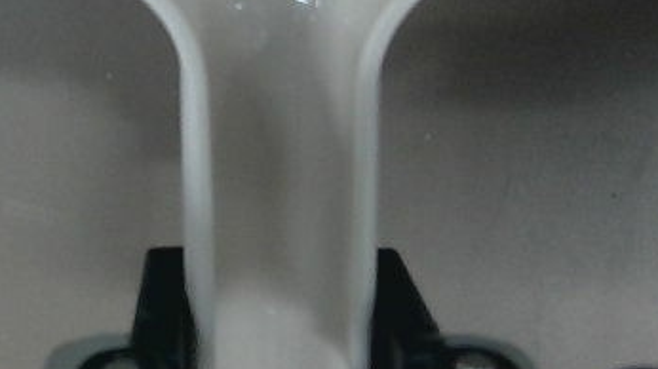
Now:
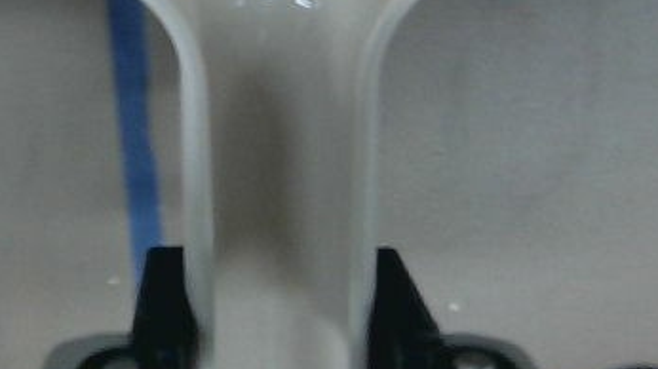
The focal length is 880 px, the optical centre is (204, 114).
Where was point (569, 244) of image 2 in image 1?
out of view
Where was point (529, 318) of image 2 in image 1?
out of view
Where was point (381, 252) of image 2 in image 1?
on the gripper
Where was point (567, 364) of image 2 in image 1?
out of view
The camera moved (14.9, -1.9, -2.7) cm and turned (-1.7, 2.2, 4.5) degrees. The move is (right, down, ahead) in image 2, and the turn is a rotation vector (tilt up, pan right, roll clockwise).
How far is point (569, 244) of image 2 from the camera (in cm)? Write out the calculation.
In image 1: out of view, so can't triangulate
Estimated depth ≈ 25.9 cm
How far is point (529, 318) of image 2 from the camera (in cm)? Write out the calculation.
In image 1: out of view, so can't triangulate
Estimated depth ≈ 26.5 cm
